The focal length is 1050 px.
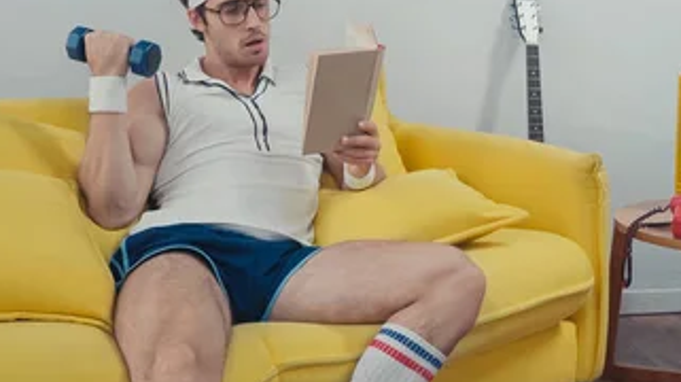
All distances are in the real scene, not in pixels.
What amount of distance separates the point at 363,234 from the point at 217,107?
37 centimetres

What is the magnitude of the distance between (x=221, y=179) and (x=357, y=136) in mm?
277

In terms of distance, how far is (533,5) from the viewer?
2.72 metres

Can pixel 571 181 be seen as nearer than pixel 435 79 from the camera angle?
Yes

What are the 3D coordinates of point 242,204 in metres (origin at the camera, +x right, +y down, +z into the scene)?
(-0.18, 0.02, 1.92)

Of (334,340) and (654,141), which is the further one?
(654,141)

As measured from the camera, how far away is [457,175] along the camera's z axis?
236cm

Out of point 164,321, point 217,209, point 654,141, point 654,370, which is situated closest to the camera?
point 164,321

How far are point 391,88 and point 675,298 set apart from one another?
1.07 metres

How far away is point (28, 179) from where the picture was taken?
177cm

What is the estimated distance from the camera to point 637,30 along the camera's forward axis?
2900mm

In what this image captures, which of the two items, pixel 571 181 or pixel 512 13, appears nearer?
pixel 571 181

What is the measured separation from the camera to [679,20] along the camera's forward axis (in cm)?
292

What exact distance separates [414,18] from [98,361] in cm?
154

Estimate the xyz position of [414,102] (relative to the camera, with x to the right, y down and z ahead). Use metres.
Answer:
(0.20, -0.24, 2.80)

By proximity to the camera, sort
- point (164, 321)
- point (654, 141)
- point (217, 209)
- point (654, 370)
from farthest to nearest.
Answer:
point (654, 141)
point (654, 370)
point (217, 209)
point (164, 321)

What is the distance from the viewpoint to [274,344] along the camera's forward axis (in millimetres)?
1637

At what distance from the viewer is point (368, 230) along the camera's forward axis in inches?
79.1

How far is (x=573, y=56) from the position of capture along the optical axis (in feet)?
9.42

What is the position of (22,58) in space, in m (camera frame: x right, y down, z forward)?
(-0.74, -0.31, 2.51)

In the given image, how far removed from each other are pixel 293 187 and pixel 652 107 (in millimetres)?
1375

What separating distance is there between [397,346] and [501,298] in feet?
0.98

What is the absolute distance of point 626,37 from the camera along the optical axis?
290 centimetres
